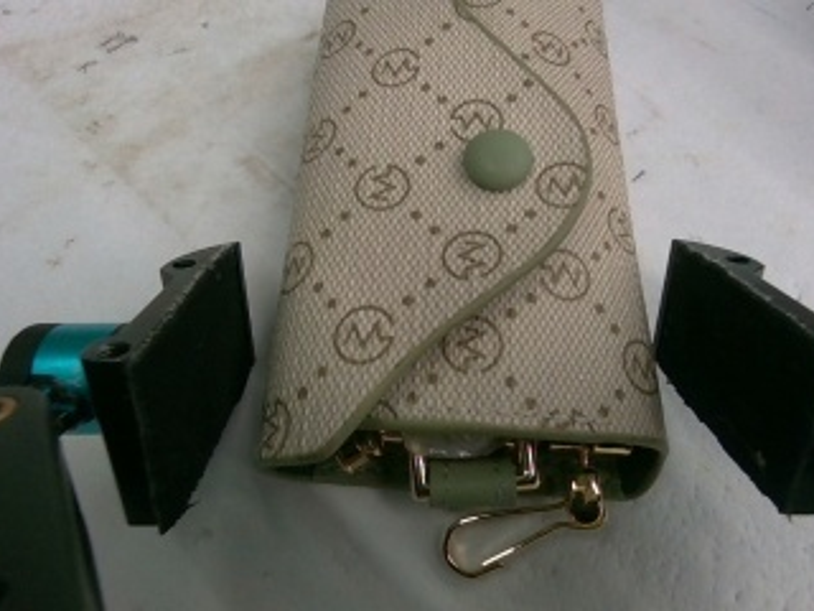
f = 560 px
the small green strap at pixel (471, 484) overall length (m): 0.012
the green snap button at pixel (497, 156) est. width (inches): 0.4
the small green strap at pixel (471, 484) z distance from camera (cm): 8.0
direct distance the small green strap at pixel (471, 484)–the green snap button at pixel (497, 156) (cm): 4.8
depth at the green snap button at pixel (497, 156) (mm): 81
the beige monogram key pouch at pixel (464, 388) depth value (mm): 74
